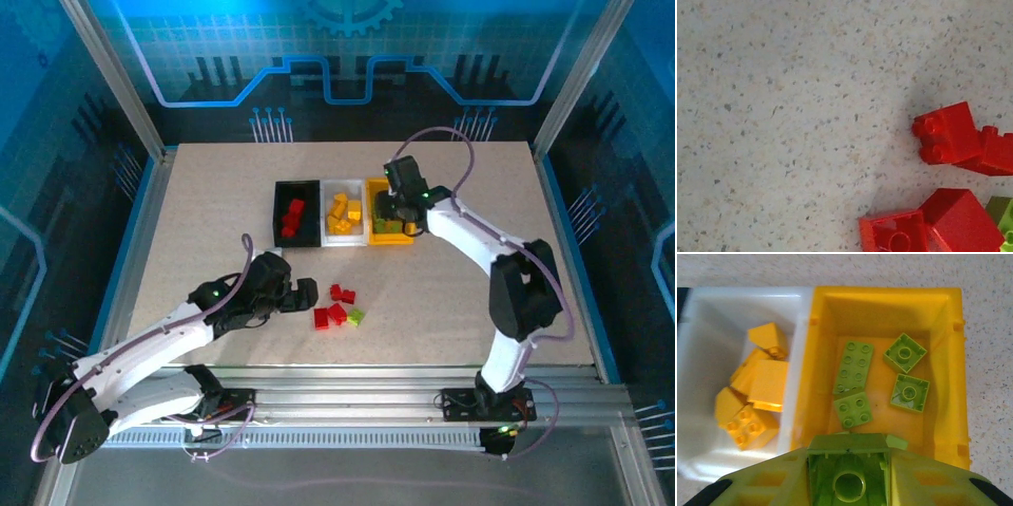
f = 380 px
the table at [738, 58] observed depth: 210 millimetres
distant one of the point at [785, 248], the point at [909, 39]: the point at [909, 39]
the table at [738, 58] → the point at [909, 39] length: 107 millimetres
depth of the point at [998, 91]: 259 millimetres
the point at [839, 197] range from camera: 216 millimetres
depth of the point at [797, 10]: 224 millimetres
